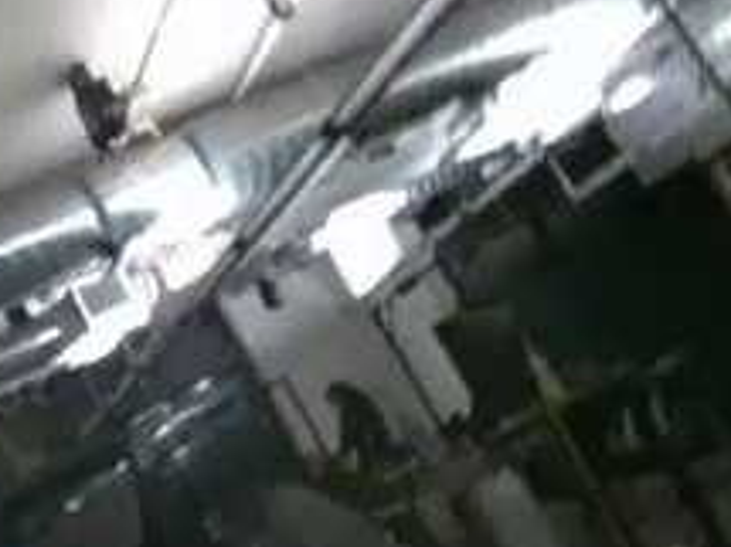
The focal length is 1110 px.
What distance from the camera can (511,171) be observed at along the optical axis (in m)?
6.13

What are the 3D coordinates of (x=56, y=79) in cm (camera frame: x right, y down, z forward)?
(-117.3, -74.3, 410.5)

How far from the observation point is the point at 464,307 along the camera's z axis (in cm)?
580.5

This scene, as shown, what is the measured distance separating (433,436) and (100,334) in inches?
70.54

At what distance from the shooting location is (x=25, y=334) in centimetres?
544.2

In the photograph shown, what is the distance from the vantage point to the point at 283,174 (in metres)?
5.29

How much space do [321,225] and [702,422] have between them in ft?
6.78

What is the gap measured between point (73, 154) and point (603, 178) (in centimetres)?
273.8

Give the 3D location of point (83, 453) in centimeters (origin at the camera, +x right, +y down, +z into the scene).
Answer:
(-148.0, 95.0, 563.2)

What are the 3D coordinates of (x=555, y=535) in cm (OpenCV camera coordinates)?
(82.4, 118.5, 521.5)

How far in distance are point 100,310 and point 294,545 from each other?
576.0 cm

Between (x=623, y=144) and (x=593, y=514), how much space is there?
6.379 ft

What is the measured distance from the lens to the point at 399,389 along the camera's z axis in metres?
5.64

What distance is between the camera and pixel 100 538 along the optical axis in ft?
0.28

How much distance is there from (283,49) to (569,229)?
191.1 cm

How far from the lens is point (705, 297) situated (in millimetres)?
5685

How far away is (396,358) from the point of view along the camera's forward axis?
5716 millimetres

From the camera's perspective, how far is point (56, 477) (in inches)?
218.73
